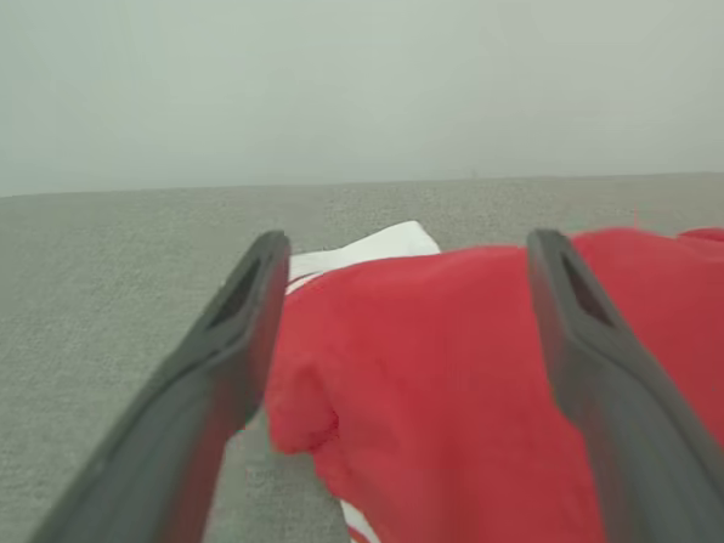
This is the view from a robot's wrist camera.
In this image, which is closer: the spot at pixel (x=317, y=363) or the spot at pixel (x=648, y=146)?
=> the spot at pixel (x=317, y=363)
How far into the scene is the spot at pixel (x=476, y=343), counting from the camera in inches?
=> 7.4 inches
closer one? the spot at pixel (x=454, y=531) / the spot at pixel (x=131, y=309)
=> the spot at pixel (x=454, y=531)
What is the direct line distance between the spot at pixel (x=310, y=245) and the spot at pixel (x=27, y=148) in inches?
=> 14.9 inches
